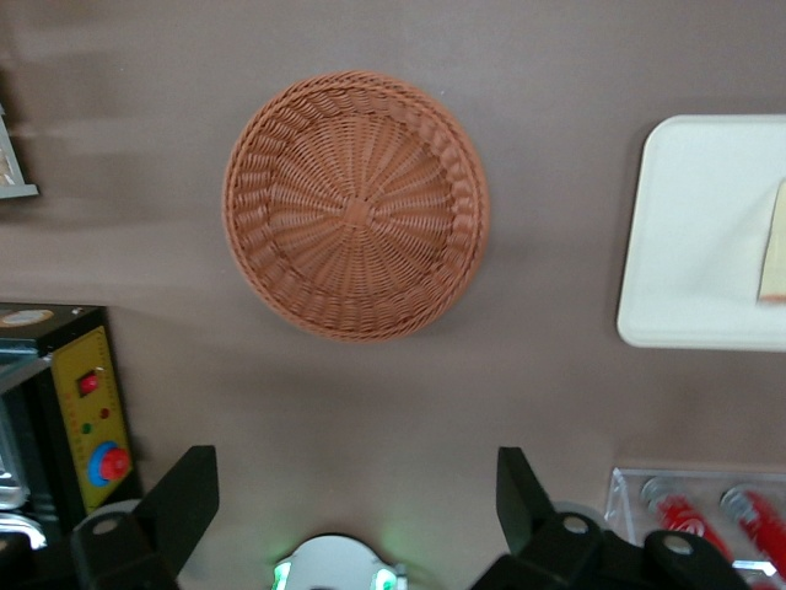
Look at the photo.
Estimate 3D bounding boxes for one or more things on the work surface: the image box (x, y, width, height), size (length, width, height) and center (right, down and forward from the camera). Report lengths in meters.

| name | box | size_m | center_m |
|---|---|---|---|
| round wicker basket | [224, 71, 265, 271] | [0.282, 0.282, 0.060] | [-0.041, -0.092, 0.544] |

